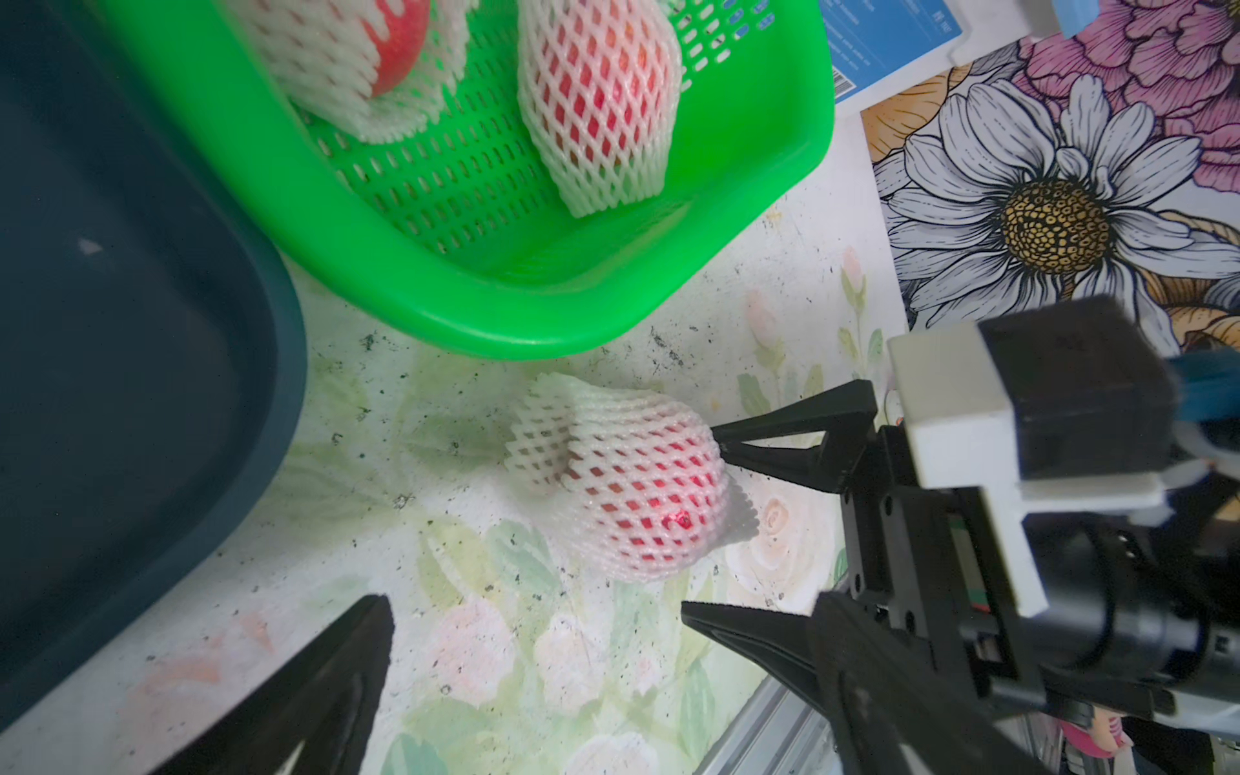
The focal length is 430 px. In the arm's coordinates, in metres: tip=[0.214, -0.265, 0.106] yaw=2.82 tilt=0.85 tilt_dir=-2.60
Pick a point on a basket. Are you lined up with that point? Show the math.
Basket: at (433, 227)
Going straight down, the gripper lands at: (458, 539)
Gap right in the picture ≈ -0.016 m
Gap up in the picture ≈ 0.119 m
Picture right, in the arm's axes = (cos(yaw), sin(yaw)) = (cos(2.82), sin(2.82)) = (-0.949, 0.316)
Picture up, in the arm's axes = (-sin(yaw), cos(yaw)) = (-0.316, -0.949)
Move = gap right × picture right + gap up × picture up = -0.016 × (-0.949, 0.316) + 0.119 × (-0.316, -0.949) = (-0.022, -0.118) m
Goal = tip + move = (0.214, -0.265) + (-0.022, -0.118) = (0.192, -0.383) m
Distance to move = √((-0.022)² + (-0.118)²) = 0.120 m
Lined up (within 0.02 m)? 0.120 ≥ 0.02, so no
